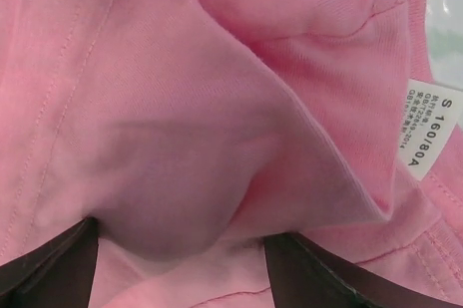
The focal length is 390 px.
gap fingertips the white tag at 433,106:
4 inches.
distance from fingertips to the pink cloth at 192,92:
2 inches.
